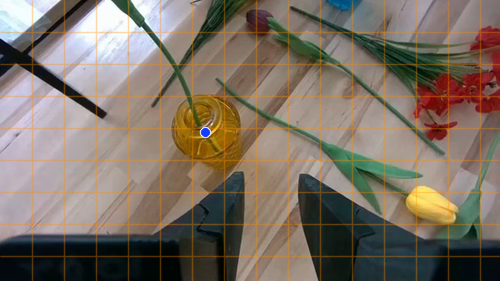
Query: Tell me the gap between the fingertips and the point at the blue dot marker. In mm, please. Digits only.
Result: 146
